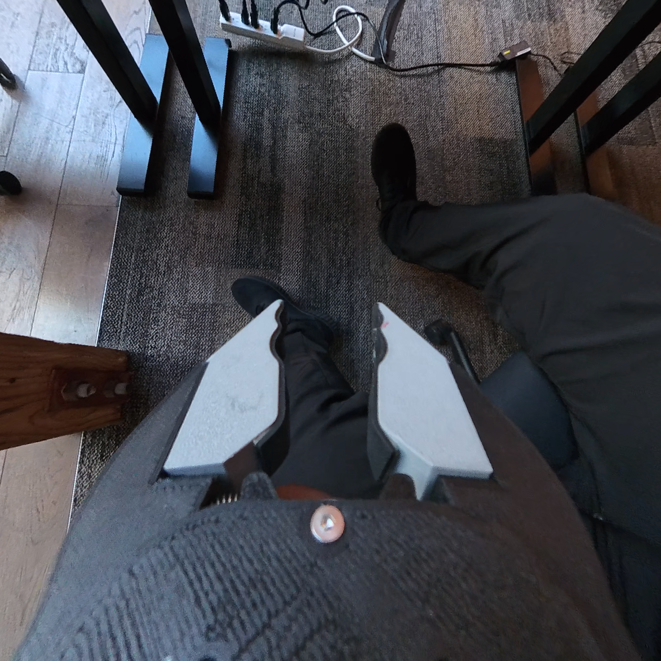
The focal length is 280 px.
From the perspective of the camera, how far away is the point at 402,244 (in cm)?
62.4

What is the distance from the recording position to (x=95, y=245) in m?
0.774

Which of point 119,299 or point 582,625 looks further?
point 119,299

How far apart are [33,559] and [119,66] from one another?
1.190 metres

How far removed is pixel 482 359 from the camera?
2.594ft

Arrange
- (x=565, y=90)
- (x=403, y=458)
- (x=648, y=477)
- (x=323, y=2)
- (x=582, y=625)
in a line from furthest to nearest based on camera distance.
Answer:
1. (x=323, y=2)
2. (x=565, y=90)
3. (x=648, y=477)
4. (x=403, y=458)
5. (x=582, y=625)

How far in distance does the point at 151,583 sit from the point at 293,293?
2.504 ft

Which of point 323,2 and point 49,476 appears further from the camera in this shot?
point 323,2

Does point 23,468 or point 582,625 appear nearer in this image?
point 582,625

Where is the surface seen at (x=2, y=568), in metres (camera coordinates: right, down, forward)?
(-0.737, 0.536, 0.623)

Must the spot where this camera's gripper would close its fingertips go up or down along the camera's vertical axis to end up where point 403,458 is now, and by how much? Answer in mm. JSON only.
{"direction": "down", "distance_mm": 46}

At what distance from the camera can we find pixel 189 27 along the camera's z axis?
646 mm

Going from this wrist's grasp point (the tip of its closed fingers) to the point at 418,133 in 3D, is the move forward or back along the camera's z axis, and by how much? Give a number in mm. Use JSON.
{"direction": "forward", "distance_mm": 755}

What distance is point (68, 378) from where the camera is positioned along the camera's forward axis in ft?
1.782

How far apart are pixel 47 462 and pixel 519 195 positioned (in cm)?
150.9

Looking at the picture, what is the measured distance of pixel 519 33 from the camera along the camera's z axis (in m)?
1.002

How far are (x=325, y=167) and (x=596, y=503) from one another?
0.942 metres

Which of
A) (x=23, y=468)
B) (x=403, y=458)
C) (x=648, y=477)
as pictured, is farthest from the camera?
(x=23, y=468)

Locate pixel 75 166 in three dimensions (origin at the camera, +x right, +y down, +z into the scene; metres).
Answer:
(-0.747, -0.480, 0.812)

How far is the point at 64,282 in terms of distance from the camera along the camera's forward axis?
75.0 cm

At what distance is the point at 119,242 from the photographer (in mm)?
780

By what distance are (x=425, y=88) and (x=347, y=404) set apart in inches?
44.17

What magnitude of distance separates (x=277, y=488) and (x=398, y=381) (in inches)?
10.19

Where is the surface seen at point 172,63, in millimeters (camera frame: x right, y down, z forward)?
(-508, -856, 890)

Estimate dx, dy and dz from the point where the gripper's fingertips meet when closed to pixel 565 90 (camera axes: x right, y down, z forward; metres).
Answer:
(0.652, -0.650, 0.617)

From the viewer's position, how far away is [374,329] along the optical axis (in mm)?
117

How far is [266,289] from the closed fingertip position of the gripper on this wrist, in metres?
0.619
